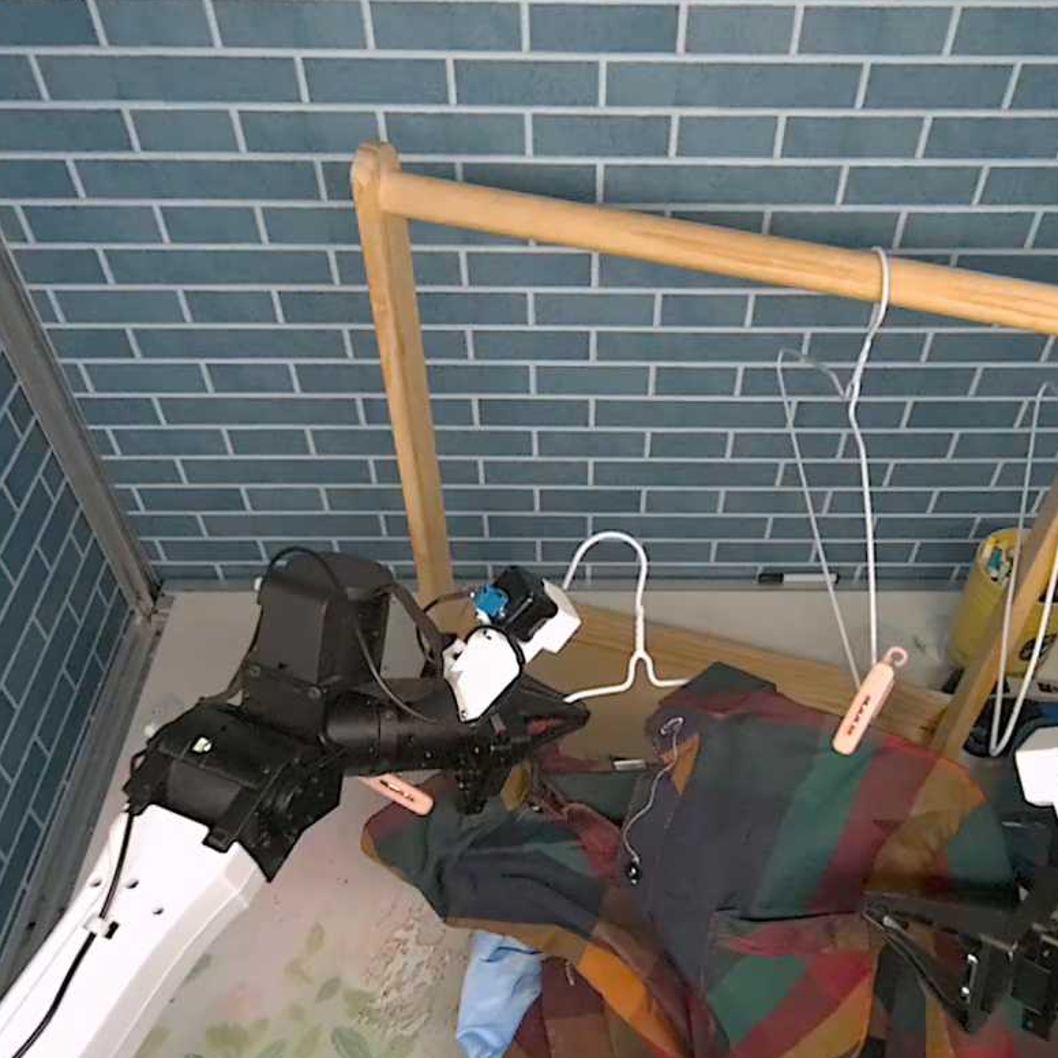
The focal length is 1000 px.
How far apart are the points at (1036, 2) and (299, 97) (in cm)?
59.9
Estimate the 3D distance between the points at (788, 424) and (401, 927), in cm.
67.5
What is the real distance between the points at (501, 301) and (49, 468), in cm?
51.9
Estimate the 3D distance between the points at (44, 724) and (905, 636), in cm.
96.7
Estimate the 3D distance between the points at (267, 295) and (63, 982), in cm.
74.8
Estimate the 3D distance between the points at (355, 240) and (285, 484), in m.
0.49
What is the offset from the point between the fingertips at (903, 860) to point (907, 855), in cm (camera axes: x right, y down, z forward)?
1.7, 0.5, 4.7
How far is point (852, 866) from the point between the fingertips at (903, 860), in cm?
5.6
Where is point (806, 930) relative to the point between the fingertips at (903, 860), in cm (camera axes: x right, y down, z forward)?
-4.1, 5.3, 5.7
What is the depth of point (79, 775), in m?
1.12
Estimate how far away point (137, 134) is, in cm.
86.6
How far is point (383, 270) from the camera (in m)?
0.74
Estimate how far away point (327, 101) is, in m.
0.84
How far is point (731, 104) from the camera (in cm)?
84.3
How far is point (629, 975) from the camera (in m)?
0.66
